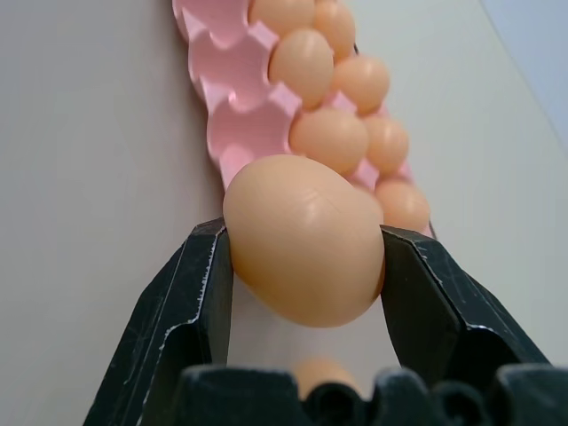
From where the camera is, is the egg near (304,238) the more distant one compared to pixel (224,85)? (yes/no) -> No.
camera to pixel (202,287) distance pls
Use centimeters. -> 6.5 cm, roughly.
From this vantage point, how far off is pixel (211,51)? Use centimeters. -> It's roughly 17.9 cm from the lens.
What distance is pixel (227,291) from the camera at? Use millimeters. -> 84 mm, roughly.
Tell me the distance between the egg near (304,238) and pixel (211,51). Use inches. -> My estimate is 5.4 in.
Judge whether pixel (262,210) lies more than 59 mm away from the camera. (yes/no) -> Yes.
